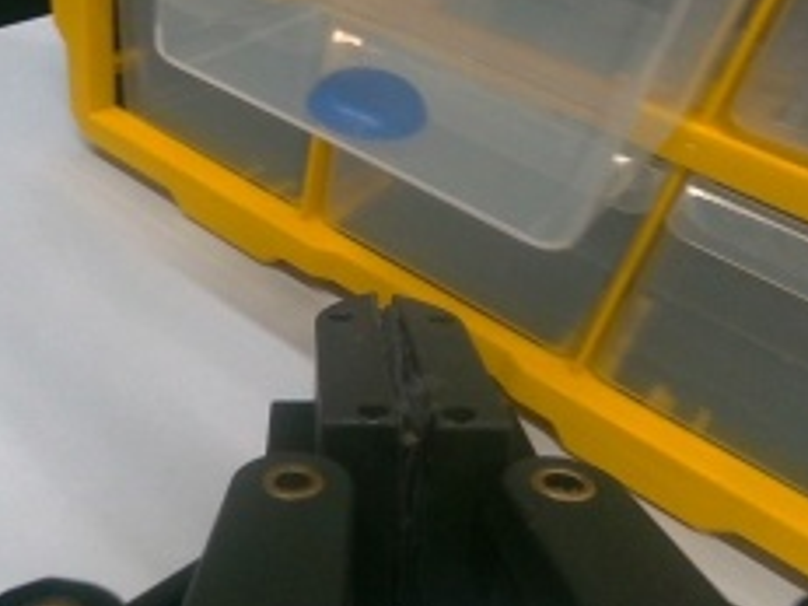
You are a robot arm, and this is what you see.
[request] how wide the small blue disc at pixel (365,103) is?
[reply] 1.4 cm
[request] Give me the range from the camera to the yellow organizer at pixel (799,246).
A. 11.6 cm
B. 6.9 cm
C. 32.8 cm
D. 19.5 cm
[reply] D. 19.5 cm
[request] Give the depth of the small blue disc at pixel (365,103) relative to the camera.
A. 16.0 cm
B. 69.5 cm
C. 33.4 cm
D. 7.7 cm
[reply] A. 16.0 cm
